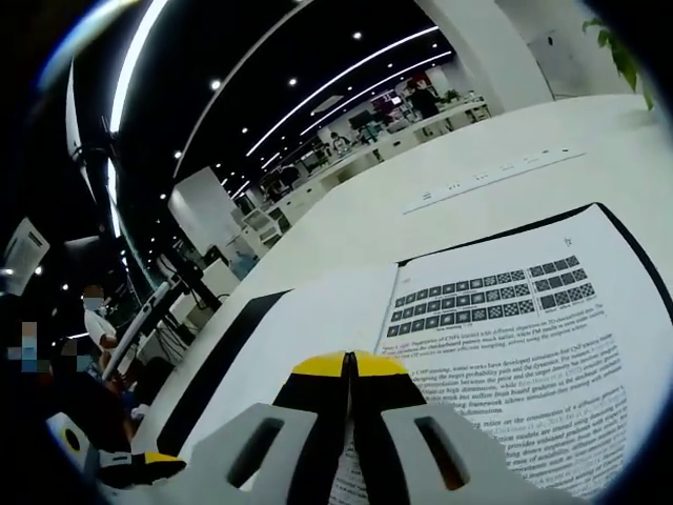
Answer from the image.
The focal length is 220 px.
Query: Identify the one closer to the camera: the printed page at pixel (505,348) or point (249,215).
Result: The printed page at pixel (505,348).
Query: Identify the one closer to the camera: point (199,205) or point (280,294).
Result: Point (280,294).
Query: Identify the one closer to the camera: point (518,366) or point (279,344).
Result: Point (518,366).
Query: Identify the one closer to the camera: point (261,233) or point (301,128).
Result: Point (261,233).
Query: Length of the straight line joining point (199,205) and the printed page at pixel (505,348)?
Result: 494 cm.
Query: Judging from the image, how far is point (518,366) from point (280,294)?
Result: 30 cm.
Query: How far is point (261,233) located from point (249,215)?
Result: 33 cm.
